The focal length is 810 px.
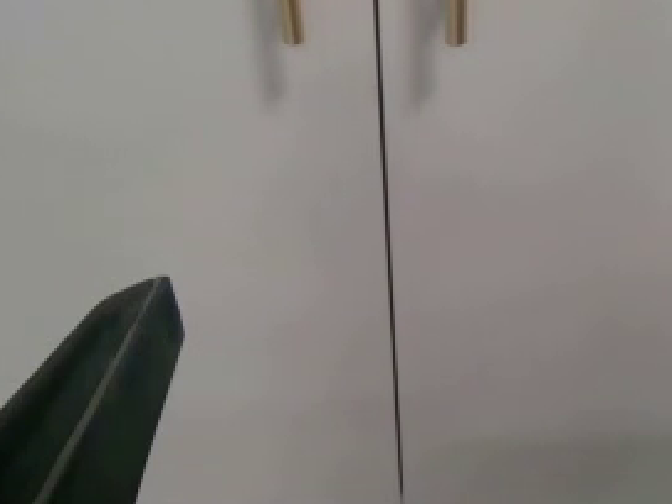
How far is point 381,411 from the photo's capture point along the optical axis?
24.86 inches

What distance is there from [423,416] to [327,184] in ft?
0.77

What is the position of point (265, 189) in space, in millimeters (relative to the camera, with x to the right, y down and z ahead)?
(-42, -37, 500)

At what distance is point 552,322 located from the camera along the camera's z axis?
21.85 inches

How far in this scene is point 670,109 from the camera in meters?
0.44

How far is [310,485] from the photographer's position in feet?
2.31

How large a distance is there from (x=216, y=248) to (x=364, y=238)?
97mm

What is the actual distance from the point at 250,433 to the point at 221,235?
0.681ft

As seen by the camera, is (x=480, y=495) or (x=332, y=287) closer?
(x=332, y=287)

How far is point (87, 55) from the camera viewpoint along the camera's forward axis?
1.484 feet

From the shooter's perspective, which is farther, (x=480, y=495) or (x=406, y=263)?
(x=480, y=495)

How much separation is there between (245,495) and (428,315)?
0.28 metres

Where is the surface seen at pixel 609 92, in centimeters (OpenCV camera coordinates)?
(15.0, -8.8, 44.0)

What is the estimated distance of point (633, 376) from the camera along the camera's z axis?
586 millimetres

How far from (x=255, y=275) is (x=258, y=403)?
0.14m

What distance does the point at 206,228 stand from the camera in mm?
524

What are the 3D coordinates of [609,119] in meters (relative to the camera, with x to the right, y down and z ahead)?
(0.154, -0.075, 0.451)

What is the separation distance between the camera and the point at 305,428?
0.65 meters

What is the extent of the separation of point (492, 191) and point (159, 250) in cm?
21.8

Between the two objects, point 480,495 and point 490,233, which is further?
point 480,495

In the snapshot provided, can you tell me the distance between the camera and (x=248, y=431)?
0.66 metres
